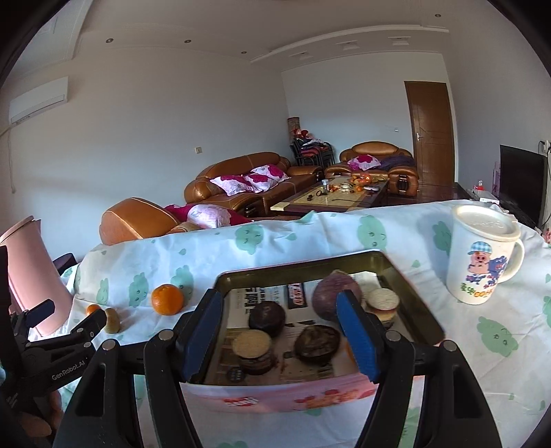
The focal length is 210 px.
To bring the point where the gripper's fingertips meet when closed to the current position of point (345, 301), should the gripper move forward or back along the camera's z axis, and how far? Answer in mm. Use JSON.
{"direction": "back", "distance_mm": 33}

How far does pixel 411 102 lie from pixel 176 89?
404.8 centimetres

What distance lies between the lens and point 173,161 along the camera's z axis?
2339 millimetres

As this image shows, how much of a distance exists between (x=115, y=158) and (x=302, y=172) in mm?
2828

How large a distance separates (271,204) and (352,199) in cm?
107.3

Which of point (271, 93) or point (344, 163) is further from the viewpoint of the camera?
point (271, 93)

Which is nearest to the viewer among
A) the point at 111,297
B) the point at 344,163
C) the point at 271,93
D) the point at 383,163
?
the point at 111,297

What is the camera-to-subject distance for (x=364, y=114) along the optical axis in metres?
3.426

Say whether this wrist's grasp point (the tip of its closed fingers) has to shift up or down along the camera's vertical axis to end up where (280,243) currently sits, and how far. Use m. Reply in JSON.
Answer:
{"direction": "up", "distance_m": 0.028}

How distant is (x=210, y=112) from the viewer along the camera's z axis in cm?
265.8

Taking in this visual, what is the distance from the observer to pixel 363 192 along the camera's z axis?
1765mm

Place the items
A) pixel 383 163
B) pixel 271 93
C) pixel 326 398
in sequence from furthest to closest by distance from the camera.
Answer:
pixel 271 93 > pixel 383 163 > pixel 326 398

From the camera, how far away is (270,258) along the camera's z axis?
0.927 feet

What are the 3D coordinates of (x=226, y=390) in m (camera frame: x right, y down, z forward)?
(-0.034, 0.100, 0.109)

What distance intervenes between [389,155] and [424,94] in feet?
5.287

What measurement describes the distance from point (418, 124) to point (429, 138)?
340 mm

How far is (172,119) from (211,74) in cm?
113.1

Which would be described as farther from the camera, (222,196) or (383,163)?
(383,163)

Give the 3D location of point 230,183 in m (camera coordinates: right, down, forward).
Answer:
(-0.557, -0.637, 2.387)

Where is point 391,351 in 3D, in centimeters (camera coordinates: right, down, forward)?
(4.2, 4.2, 6.2)

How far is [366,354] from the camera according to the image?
68 mm

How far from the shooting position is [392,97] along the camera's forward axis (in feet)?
9.776

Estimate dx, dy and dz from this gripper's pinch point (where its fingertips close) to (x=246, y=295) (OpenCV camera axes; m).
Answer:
(-0.040, 0.036, 0.126)

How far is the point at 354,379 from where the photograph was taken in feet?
0.344

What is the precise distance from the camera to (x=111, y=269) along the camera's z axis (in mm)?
307

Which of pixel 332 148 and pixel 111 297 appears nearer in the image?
pixel 111 297

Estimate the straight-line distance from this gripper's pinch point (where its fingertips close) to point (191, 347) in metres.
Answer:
0.070
